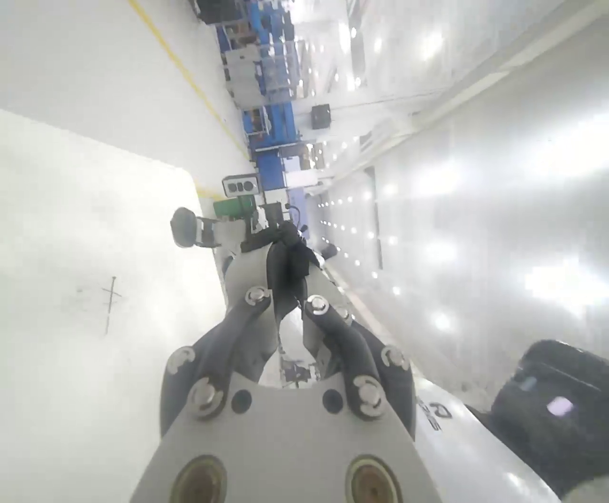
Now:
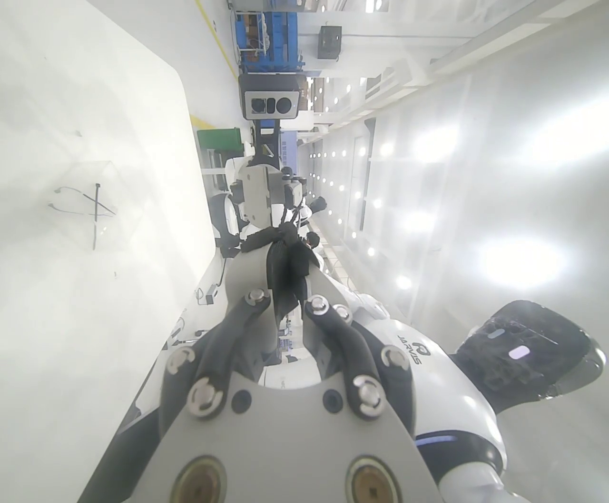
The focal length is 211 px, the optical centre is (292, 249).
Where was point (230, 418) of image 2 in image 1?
on the gripper
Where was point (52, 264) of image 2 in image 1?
[69, 353]
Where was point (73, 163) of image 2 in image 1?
[96, 263]
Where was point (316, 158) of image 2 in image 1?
[325, 207]
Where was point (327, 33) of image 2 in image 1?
[317, 110]
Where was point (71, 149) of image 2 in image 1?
[95, 253]
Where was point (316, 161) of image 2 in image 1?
[325, 209]
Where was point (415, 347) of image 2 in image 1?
[432, 409]
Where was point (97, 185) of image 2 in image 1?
[113, 277]
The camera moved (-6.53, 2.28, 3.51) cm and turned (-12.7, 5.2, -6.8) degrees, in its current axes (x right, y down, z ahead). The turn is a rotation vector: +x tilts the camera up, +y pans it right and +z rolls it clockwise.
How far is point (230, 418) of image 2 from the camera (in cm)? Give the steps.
In image 1: it moves with the camera, so can't triangulate
Estimated depth ≈ 5.5 cm
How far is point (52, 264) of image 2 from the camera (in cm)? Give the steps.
In image 1: (69, 353)
Lens distortion: small
With the camera's turn undone = (69, 353) rotated by (12.7, -5.2, 6.8) degrees = (34, 279)
Parallax in x = 34 - 52 = -18 px
Pixels from centre = 34 - 292 = -258 px
Depth = (focal length · move right - pixels from centre · move ahead) / parallax = (211 · (-6.53) - (-258) · 3.51) / (-18) = (-1377.83 - (-905.58)) / (-18) = -472.25 / (-18) = 26.2 cm
